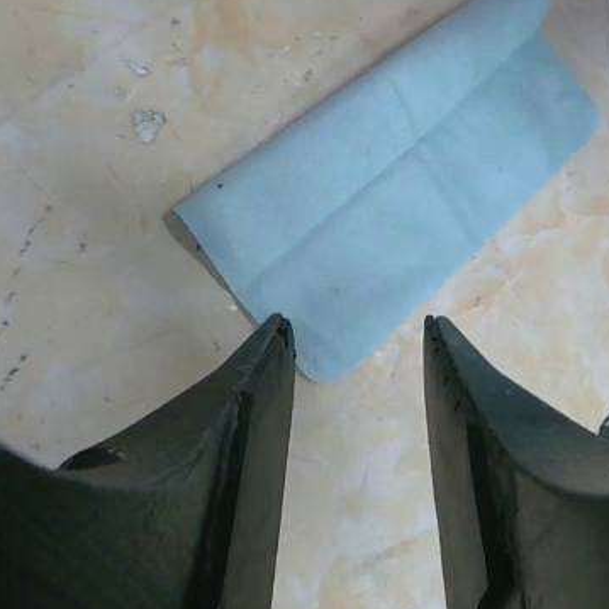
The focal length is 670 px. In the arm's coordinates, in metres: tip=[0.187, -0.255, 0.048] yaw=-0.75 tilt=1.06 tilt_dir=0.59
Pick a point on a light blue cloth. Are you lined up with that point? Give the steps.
Light blue cloth: at (336, 229)
Spot straight below the gripper: (308, 336)
Offset right in the picture ≈ 0.007 m
Offset up in the picture ≈ 0.030 m
Picture right, in the arm's axes = (cos(yaw), sin(yaw)) = (cos(-0.75), sin(-0.75)) = (0.732, -0.682)
Picture up, in the arm's axes = (-sin(yaw), cos(yaw)) = (0.682, 0.732)
Move = offset right · picture right + offset up · picture up = 0.007 · (0.732, -0.682) + 0.030 · (0.682, 0.732) = (0.026, 0.017) m
New position = tip + move = (0.187, -0.255) + (0.026, 0.017) = (0.213, -0.238) m
Distance to move = √(0.026² + 0.017²) = 0.031 m
Lined up (within 0.02 m)? 0.031 ≥ 0.02, so no
